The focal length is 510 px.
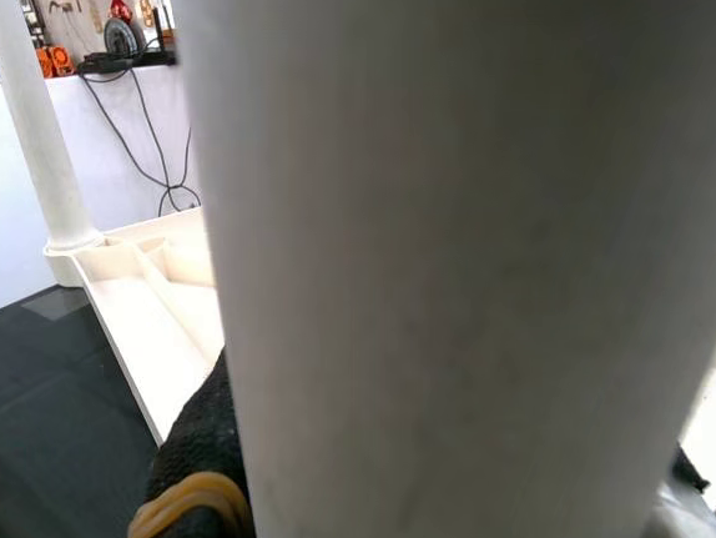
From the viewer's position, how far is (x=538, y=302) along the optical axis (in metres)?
0.053

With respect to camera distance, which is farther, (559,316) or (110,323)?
(110,323)

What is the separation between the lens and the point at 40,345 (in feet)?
1.228

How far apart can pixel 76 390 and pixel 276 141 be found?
1.096 feet

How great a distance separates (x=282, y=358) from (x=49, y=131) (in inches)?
19.19

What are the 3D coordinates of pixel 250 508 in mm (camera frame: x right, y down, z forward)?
(-15, 33, 69)

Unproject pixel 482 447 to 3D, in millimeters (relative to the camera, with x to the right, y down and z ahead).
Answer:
(14, 21, 59)

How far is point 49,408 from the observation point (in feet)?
1.008

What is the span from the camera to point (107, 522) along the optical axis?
23.1 centimetres

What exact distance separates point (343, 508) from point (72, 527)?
0.763ft

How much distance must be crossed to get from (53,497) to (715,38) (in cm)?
30.7

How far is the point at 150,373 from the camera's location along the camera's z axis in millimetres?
301

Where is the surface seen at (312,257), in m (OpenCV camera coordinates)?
(-0.005, -0.001, 0.053)

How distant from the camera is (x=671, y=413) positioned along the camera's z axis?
0.062 meters

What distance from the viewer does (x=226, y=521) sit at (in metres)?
0.064

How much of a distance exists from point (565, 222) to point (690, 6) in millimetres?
21

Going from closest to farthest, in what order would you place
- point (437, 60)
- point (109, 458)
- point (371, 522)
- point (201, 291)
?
point (437, 60) < point (371, 522) < point (109, 458) < point (201, 291)

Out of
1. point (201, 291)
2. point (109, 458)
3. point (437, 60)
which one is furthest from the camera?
point (201, 291)

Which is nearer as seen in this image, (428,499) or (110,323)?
(428,499)

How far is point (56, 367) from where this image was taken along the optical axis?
345 mm

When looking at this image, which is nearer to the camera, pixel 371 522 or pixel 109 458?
pixel 371 522

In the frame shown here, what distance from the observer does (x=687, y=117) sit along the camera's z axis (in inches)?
1.85

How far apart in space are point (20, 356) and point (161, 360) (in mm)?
136
